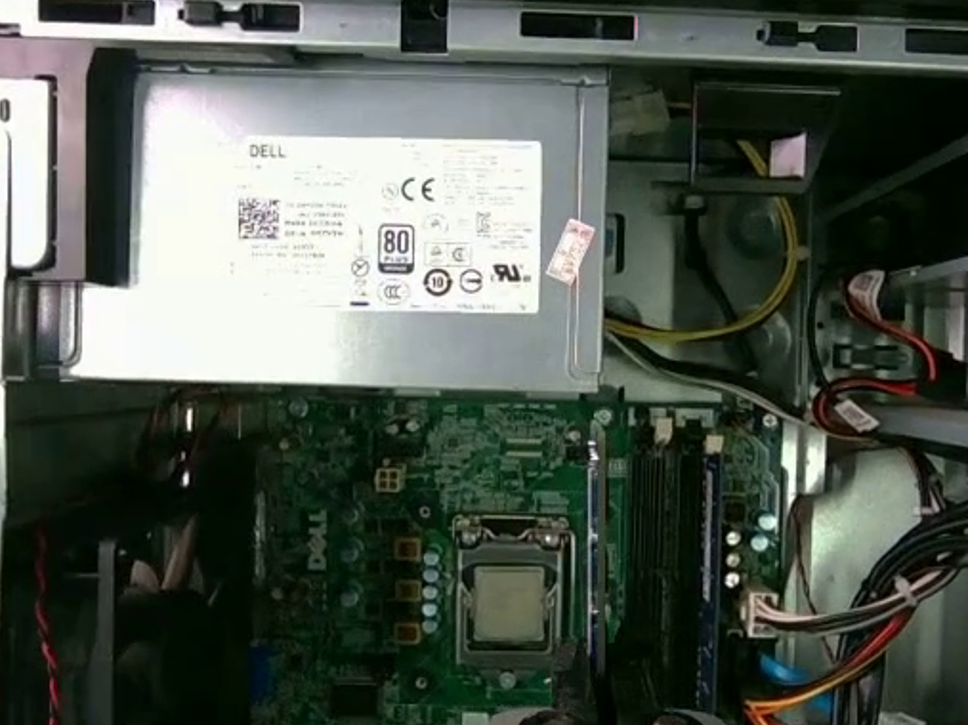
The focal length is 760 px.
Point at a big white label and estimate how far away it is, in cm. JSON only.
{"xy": [392, 226], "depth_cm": 18.6}
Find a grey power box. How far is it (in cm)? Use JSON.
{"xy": [327, 336], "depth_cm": 18.7}
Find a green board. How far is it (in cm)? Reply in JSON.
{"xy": [315, 485], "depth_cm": 32.9}
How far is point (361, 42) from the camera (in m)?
0.176
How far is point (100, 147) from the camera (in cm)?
17.8
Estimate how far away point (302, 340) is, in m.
0.187
